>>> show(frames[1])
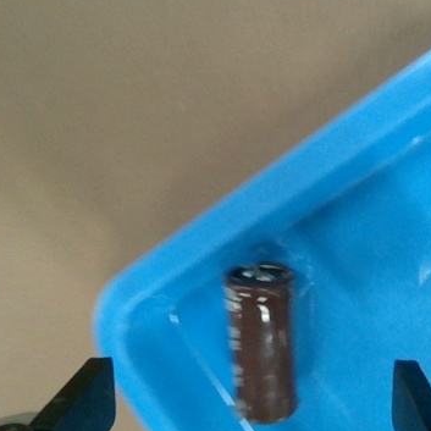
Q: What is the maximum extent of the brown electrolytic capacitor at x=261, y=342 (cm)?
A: Approximately 6.5 cm
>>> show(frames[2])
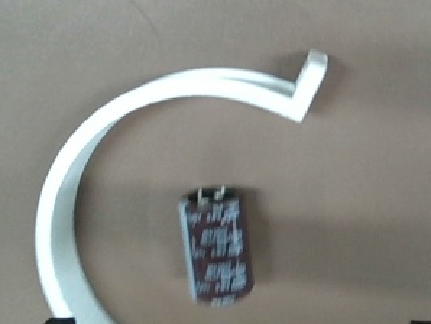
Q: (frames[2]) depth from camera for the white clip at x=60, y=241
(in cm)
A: Approximately 26.1 cm
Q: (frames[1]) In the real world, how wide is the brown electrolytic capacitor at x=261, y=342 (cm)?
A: Approximately 2.6 cm
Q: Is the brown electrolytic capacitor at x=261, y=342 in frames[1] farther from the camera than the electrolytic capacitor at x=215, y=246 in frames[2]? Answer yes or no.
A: No
